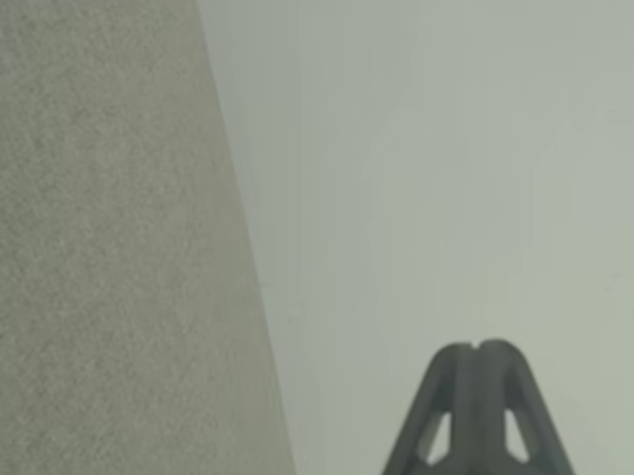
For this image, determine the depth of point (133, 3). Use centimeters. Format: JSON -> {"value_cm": 32.0}
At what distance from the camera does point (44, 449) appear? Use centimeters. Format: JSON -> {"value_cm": 24.3}
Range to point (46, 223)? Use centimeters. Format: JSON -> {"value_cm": 25.1}
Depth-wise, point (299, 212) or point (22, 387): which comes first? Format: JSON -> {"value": "point (22, 387)"}
